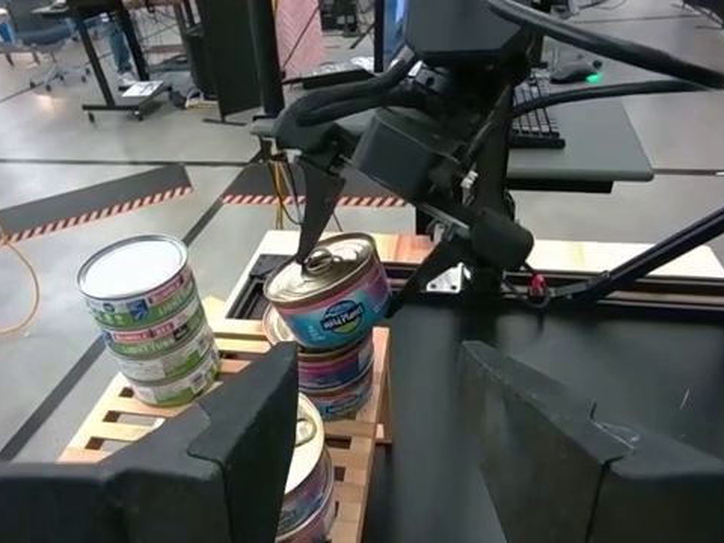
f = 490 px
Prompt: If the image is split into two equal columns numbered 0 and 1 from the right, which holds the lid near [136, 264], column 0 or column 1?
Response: column 1

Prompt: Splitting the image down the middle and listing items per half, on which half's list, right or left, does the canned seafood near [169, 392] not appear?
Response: right

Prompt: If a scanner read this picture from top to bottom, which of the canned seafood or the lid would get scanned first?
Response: the lid

